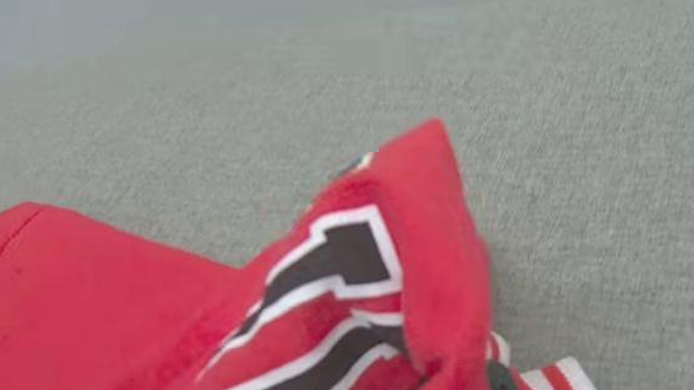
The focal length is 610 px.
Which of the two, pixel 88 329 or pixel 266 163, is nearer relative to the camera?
pixel 88 329

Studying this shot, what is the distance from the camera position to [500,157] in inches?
8.03

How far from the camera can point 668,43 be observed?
0.696 ft

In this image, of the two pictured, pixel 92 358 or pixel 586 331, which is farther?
pixel 92 358

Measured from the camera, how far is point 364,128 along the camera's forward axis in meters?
0.251

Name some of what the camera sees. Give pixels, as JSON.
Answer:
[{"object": "garment", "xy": [433, 329]}]

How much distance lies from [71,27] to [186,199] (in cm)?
63.8

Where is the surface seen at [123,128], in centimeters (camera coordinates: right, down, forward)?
(-11.2, -3.2, 34.0)

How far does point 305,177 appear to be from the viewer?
24.2cm

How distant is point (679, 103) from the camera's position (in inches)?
7.41

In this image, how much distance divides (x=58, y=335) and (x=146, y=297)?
1.36 inches

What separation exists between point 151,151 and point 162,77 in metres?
0.067

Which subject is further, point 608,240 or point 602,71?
point 602,71

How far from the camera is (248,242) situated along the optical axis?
0.230 meters

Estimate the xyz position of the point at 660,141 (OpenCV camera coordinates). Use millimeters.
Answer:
(97, -18, 180)

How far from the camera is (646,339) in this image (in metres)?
0.138

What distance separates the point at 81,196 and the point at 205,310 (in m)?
0.143

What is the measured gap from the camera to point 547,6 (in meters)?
0.262
